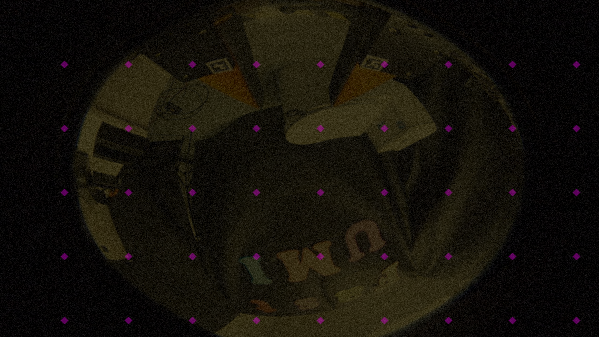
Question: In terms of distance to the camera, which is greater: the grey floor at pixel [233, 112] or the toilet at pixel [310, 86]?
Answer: The grey floor.

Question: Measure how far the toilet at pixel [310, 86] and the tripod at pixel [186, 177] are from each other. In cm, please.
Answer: 116.4 cm.

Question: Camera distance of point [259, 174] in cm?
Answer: 92.5 cm.

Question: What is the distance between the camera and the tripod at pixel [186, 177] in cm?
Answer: 101.6 cm.

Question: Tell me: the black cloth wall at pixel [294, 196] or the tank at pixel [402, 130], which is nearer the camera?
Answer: The tank.

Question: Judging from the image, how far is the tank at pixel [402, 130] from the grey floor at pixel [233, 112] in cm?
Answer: 108.7 cm.

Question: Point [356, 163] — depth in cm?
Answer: 97.9 cm.

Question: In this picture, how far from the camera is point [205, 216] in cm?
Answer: 87.5 cm.

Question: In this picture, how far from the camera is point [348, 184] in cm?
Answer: 93.7 cm.

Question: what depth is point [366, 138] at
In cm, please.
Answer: 102.6 cm.

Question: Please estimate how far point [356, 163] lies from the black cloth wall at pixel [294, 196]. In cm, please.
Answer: 48.1 cm.

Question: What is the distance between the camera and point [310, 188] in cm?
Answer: 92.4 cm.

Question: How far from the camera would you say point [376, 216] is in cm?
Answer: 88.8 cm.

